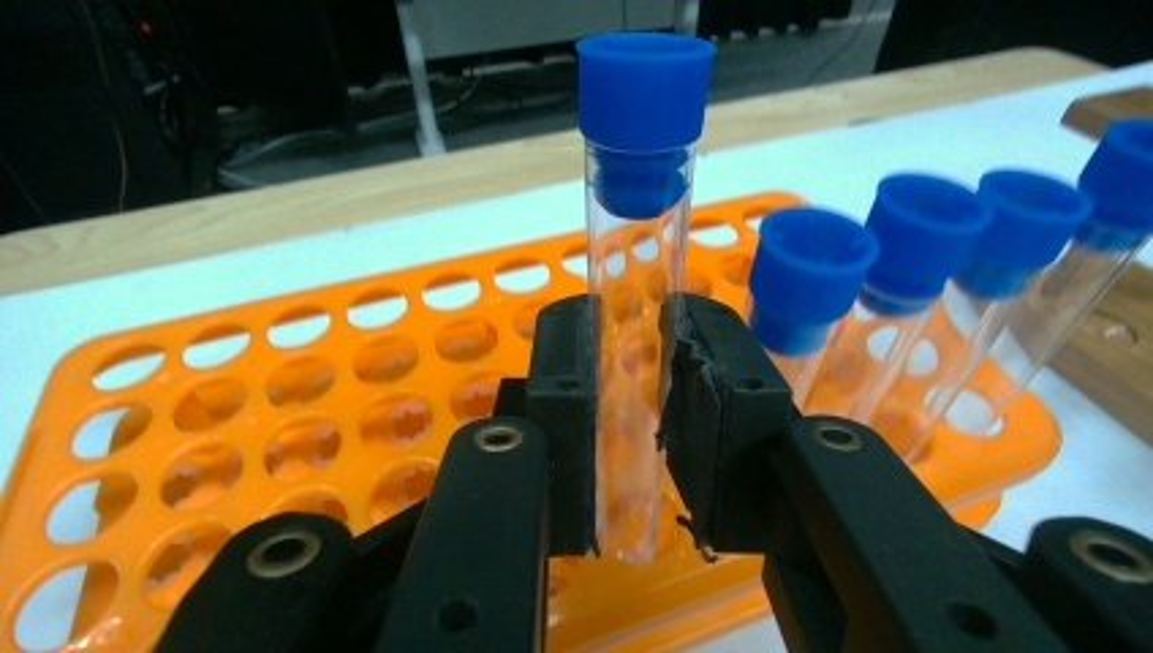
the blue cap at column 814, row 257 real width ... 0.6 inches
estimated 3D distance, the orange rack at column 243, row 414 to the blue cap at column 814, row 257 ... 5.5 inches
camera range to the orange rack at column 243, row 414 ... 5.9 inches
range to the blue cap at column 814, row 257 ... 3.2 inches
